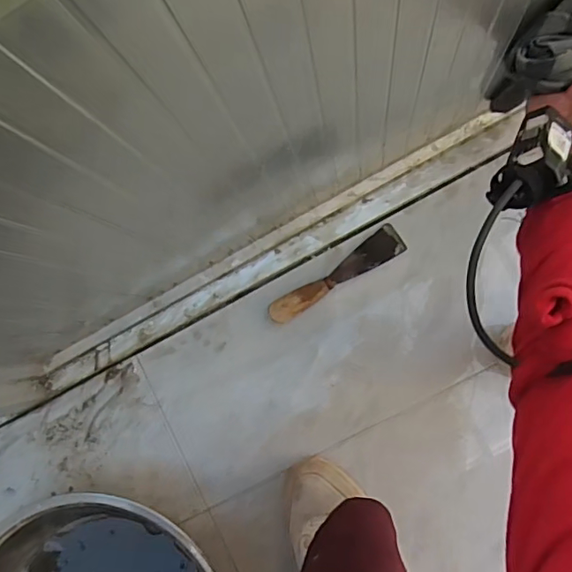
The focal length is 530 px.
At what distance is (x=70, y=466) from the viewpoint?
2.207 feet

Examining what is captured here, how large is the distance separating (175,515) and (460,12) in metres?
0.669

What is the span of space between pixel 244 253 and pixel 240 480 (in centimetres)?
27.5

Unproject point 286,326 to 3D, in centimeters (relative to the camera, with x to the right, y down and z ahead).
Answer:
(0.1, 4.9, 63.7)

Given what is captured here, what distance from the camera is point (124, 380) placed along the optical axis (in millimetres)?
674

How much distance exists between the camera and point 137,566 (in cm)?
64.3

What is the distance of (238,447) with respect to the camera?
2.100 ft

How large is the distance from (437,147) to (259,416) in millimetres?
381

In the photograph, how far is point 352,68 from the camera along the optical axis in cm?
65.2

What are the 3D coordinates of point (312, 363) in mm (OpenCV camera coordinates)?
(31, 93, 632)

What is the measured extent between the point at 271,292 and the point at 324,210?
118 millimetres

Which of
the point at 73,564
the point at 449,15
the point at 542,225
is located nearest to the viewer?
the point at 542,225

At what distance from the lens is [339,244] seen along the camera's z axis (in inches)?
25.23

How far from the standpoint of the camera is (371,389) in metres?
0.625

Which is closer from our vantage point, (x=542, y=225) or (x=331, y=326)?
(x=542, y=225)

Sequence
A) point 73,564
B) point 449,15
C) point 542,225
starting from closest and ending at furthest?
point 542,225
point 449,15
point 73,564

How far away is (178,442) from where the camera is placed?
0.658 metres

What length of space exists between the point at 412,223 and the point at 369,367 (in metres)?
0.179

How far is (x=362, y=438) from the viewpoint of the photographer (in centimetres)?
62.1

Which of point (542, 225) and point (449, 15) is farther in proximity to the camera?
point (449, 15)

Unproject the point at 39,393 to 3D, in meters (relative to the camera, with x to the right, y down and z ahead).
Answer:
(-0.315, 0.137, 0.671)

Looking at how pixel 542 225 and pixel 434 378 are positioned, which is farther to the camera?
pixel 434 378

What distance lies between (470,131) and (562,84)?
0.202 metres
